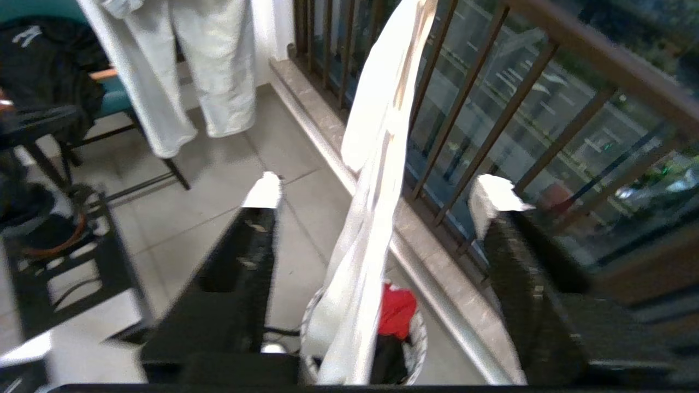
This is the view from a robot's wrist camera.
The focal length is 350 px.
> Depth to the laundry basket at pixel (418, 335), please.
Around 1020 mm.
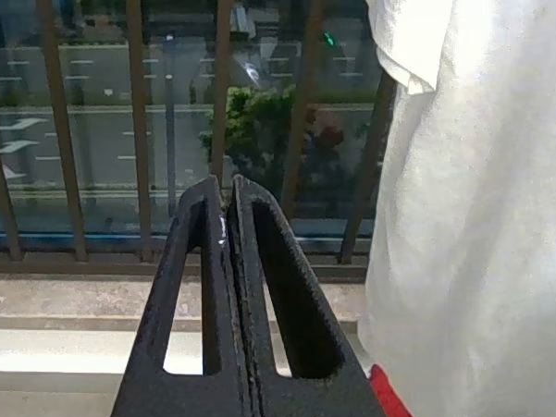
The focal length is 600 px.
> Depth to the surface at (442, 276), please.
Around 571 mm.
